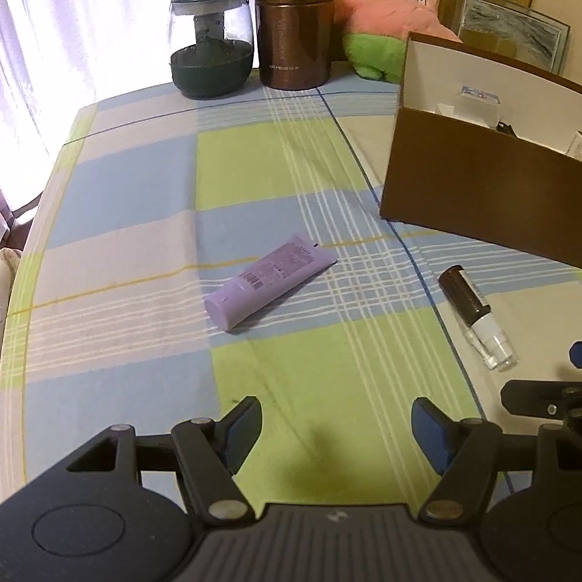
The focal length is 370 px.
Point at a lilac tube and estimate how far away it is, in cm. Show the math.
Pixel: (270, 280)
Edge pixels: (256, 261), (279, 297)
Size in the image = sqrt((279 - 256)^2 + (297 - 261)^2) = 43 px
Real size ≈ 3.2 cm
Depth = focal length * real size / size in the image = 370 * 3.2 / 43 = 27.5 cm
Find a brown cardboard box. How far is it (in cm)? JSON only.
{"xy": [534, 208], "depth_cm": 27.8}
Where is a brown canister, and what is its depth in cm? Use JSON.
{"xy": [294, 42], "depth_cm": 39.9}
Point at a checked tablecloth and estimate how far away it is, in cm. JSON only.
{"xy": [148, 208], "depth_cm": 32.2}
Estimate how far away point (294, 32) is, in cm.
38.6
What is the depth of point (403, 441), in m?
0.234
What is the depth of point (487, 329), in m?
0.262
